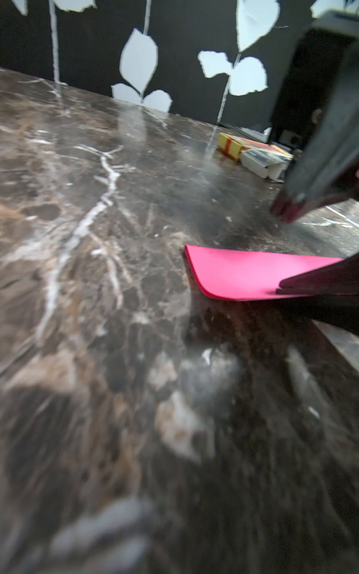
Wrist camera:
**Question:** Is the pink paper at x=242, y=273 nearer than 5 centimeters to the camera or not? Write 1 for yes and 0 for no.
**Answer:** 0

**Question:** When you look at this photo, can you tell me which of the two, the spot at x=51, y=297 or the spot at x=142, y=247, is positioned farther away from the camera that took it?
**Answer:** The spot at x=142, y=247.

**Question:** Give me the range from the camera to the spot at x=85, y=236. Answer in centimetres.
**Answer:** About 9.8 centimeters.

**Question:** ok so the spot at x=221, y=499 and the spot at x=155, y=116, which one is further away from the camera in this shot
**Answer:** The spot at x=155, y=116.

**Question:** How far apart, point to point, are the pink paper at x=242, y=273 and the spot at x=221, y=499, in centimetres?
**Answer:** About 8.4 centimeters.

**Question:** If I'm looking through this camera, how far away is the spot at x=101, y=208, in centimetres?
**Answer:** About 11.8 centimeters.

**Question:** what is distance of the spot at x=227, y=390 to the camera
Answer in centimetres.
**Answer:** About 6.3 centimeters.

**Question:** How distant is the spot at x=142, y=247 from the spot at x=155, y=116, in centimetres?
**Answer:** About 44.4 centimeters.

